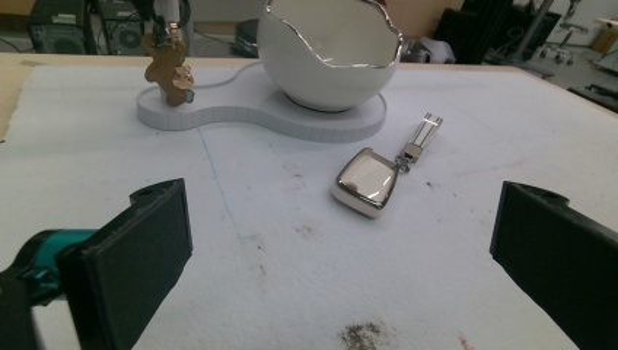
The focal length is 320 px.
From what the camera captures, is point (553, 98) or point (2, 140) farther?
point (553, 98)

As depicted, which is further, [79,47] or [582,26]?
[582,26]

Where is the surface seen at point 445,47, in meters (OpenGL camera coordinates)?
(1.011, 0.950, -2.342)

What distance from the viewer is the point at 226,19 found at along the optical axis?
1.815 metres

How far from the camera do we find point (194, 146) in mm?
253

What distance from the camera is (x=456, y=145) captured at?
0.341m

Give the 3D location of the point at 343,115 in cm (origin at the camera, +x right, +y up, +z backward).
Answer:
(3.4, 5.8, -31.4)

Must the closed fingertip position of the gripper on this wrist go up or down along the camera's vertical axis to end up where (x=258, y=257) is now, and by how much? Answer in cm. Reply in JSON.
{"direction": "down", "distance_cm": 4.0}

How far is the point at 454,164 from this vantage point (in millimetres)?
307

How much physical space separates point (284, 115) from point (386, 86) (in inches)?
8.11

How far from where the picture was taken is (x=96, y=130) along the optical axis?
0.810ft

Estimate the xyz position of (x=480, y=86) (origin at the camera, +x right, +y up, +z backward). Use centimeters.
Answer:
(28.2, 14.6, -51.9)

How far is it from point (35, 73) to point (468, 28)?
3.544 m

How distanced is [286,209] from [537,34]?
429.7 centimetres

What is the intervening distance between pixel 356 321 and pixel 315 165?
13.1cm

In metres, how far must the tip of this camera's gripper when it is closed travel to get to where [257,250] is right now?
0.092

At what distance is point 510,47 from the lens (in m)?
3.344

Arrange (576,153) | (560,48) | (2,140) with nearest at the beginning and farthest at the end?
(2,140)
(576,153)
(560,48)

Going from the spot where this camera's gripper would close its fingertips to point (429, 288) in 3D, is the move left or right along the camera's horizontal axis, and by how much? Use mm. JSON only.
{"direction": "right", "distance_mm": 62}

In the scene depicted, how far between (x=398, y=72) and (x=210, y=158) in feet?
1.185

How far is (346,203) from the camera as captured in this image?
226mm

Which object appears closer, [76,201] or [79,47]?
[76,201]

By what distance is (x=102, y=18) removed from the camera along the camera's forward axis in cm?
134.3

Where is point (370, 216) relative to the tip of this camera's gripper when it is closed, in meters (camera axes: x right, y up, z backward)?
(0.035, -0.022, -0.114)

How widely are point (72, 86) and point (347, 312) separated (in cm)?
31.0

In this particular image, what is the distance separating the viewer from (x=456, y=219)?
9.55 inches

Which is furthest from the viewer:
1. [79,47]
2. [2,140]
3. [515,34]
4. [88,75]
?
[515,34]
